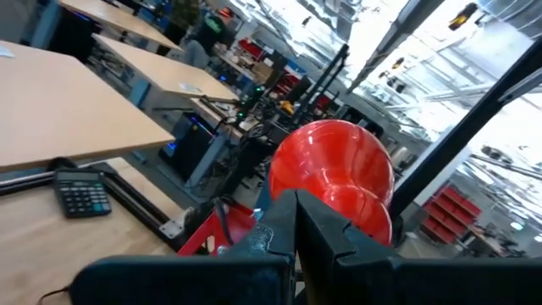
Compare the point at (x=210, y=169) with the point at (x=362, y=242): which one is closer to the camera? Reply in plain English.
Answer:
That's the point at (x=362, y=242).
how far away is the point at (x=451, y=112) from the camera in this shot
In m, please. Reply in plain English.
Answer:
About 4.56 metres from the camera.
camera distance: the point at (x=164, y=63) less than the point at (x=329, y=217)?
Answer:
nope
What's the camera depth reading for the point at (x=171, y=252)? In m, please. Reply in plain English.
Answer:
0.80 metres.
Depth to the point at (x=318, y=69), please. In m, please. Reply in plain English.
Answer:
The camera is 5.20 metres from the point at (x=318, y=69).
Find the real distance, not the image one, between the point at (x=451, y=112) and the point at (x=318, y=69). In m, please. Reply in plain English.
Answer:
Somewhere around 2.41 metres.
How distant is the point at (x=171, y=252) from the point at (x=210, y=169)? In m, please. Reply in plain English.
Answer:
approx 1.73 metres
